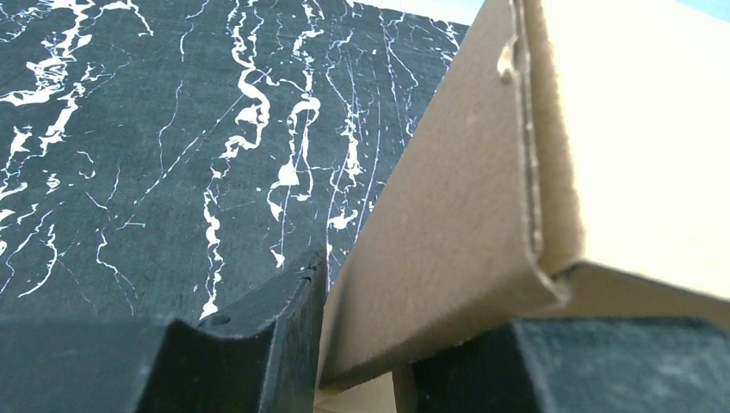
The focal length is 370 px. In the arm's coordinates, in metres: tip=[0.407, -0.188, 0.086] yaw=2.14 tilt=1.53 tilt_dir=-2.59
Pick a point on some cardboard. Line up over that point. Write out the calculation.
Cardboard: at (548, 215)
Where the gripper would land: (322, 317)
Error right in the image ≈ -0.004 m
Error up in the image ≈ -0.054 m (measured parallel to the ground, though from here the point appears above the landing spot)
Image right, in the arm's axes = (cos(yaw), sin(yaw)) = (cos(2.14), sin(2.14)) = (-0.539, 0.842)
Image up, in the arm's axes = (-sin(yaw), cos(yaw)) = (-0.842, -0.539)
Move = error right · image right + error up · image up = -0.004 · (-0.539, 0.842) + (-0.054) · (-0.842, -0.539) = (0.048, 0.026) m
Target = tip + move = (0.407, -0.188) + (0.048, 0.026) = (0.455, -0.162) m
Distance to move = √(0.048² + 0.026²) = 0.055 m
Already lined up (within 0.02 m)? 0.055 ≥ 0.02, so no
